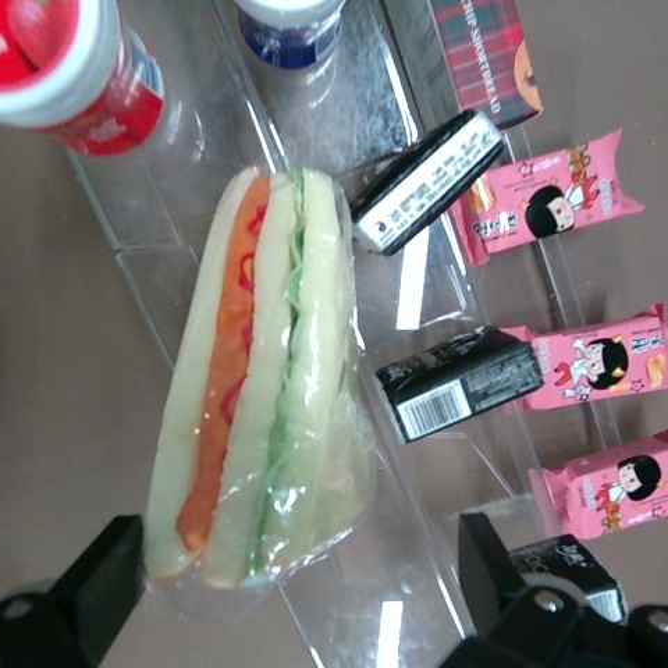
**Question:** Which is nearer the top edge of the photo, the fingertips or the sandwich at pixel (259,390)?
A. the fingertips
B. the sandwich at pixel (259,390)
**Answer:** B. the sandwich at pixel (259,390)

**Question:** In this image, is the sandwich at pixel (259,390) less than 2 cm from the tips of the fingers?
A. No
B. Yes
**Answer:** A. No

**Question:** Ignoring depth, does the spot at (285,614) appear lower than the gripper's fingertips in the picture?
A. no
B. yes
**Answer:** B. yes

